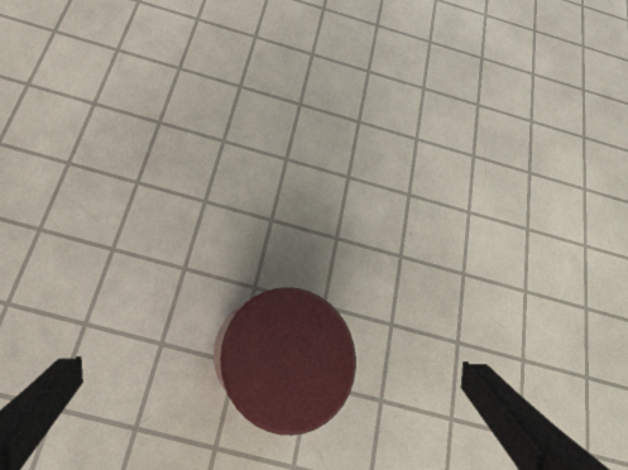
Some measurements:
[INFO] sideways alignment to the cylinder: 0.2 inches right
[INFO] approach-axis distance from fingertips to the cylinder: 0.9 inches
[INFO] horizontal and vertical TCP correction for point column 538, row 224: 5.3 inches right, 0.5 inches up
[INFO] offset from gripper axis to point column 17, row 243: 4.2 inches left, 0.6 inches up
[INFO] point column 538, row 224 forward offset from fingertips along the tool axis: 4.5 inches
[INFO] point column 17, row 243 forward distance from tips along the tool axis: 2.8 inches
